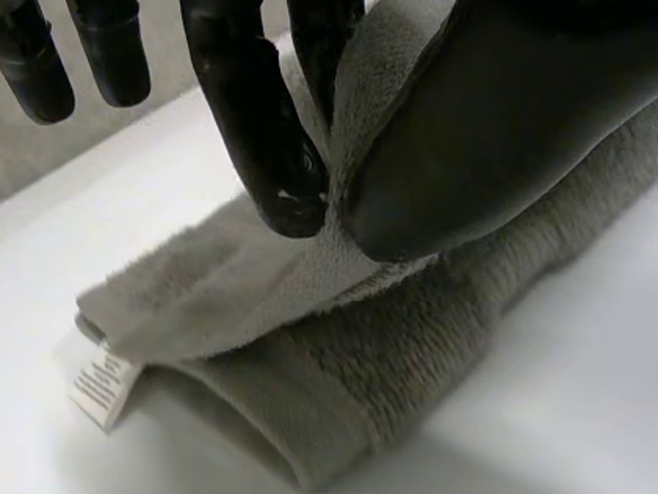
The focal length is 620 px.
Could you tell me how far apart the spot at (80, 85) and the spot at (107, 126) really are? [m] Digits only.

0.052

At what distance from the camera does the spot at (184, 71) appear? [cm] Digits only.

76.2

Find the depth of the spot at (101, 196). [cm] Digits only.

49.9

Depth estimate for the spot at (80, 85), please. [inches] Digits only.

26.8

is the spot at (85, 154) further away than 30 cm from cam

yes

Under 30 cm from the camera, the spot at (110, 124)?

no

